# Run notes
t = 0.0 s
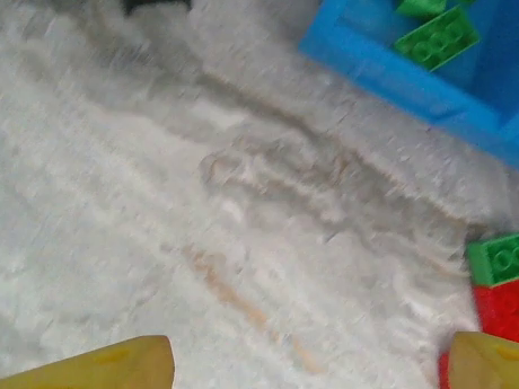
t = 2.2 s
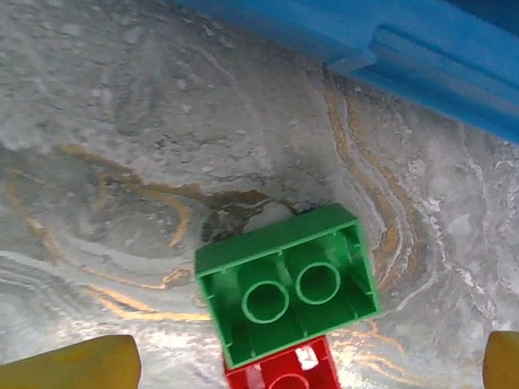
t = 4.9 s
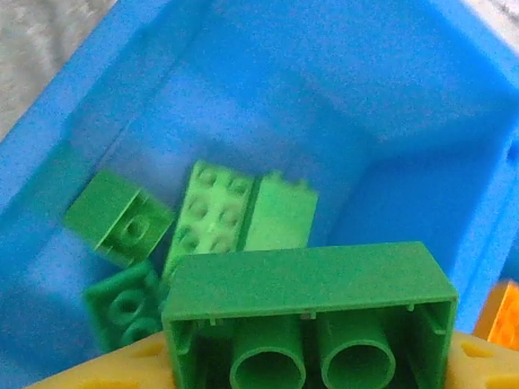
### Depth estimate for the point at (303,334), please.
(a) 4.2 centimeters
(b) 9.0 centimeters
(b) 9.0 centimeters

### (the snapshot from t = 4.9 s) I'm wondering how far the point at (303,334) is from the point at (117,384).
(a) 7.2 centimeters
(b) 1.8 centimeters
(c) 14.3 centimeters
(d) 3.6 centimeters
(d) 3.6 centimeters

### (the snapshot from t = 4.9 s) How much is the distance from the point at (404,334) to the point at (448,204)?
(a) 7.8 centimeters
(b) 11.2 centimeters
(b) 11.2 centimeters

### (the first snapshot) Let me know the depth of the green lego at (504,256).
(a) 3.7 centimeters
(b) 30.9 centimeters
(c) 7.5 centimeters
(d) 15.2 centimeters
(b) 30.9 centimeters

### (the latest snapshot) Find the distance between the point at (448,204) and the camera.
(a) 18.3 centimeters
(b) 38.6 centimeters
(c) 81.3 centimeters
(a) 18.3 centimeters

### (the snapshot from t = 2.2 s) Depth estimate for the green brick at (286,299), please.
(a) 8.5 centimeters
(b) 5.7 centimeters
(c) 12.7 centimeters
(c) 12.7 centimeters

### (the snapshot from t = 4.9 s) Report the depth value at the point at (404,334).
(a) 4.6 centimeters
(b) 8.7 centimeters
(b) 8.7 centimeters

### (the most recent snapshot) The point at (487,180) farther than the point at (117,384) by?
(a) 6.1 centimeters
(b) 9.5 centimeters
(b) 9.5 centimeters

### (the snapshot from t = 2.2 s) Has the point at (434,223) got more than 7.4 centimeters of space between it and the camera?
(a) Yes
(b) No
(a) Yes

